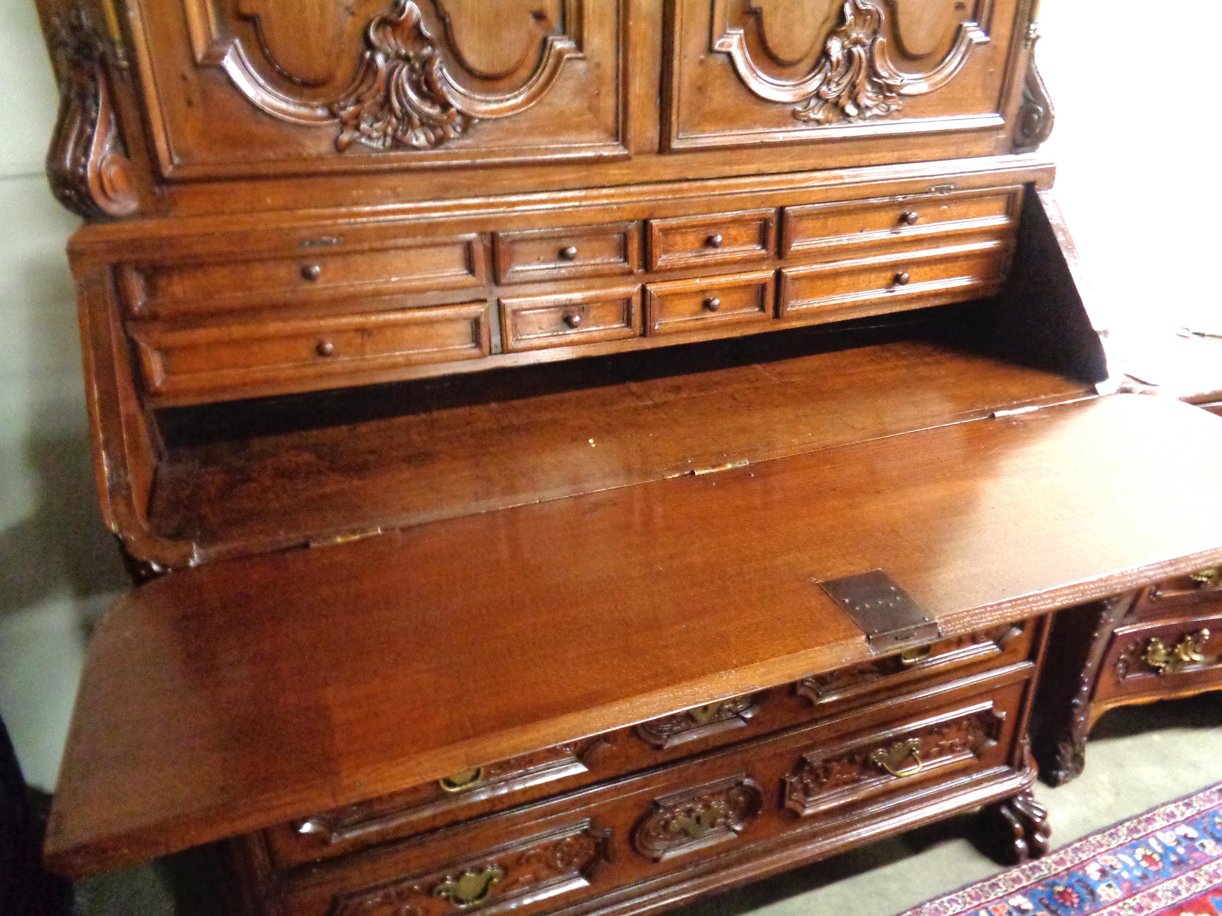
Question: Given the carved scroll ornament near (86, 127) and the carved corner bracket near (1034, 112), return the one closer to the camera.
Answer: The carved scroll ornament

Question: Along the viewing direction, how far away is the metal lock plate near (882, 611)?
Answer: 1.23 metres

